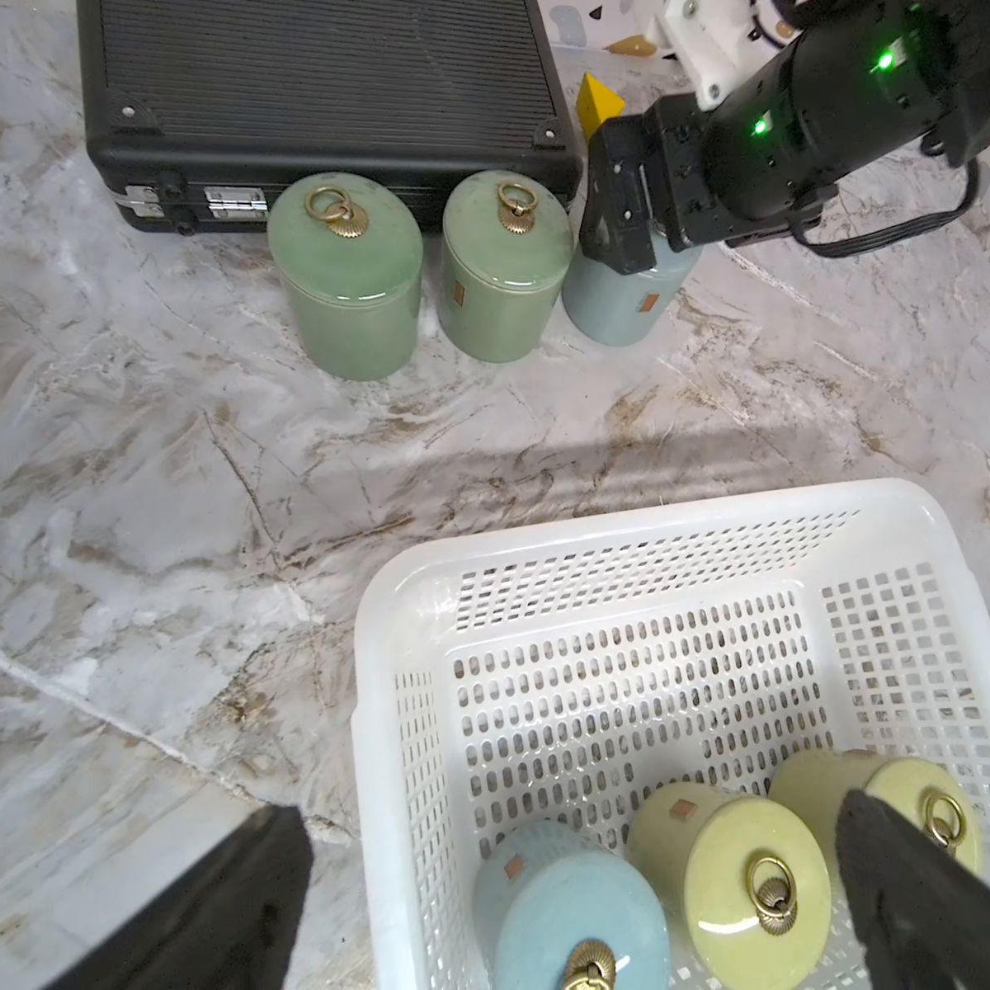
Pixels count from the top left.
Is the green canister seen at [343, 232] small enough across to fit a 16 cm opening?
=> Yes.
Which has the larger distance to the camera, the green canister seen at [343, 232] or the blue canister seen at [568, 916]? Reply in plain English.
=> It would be the green canister.
